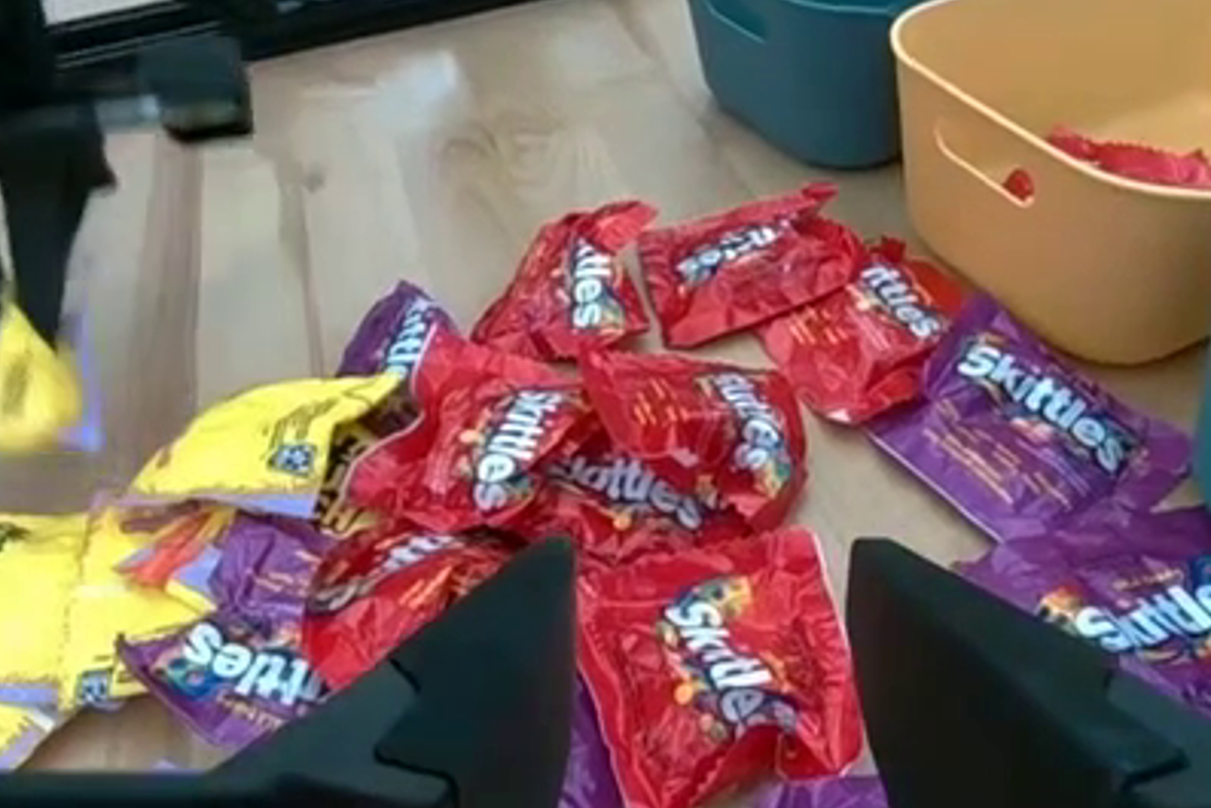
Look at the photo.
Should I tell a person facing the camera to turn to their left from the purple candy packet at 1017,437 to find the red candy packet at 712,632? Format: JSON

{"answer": "no"}

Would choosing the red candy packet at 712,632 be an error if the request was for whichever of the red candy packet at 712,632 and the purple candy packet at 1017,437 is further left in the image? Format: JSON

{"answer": "no"}

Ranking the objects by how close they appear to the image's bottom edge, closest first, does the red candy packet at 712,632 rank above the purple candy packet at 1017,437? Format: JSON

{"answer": "yes"}

